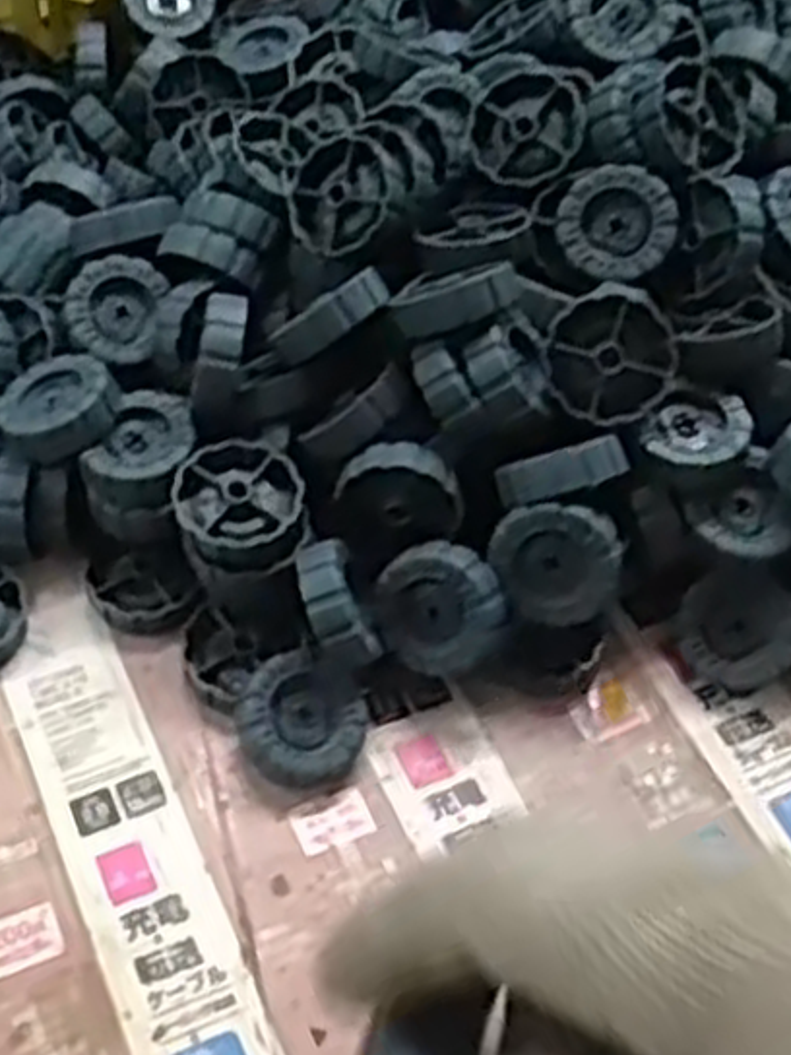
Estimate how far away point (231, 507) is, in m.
0.426
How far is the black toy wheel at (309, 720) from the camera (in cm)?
42.3
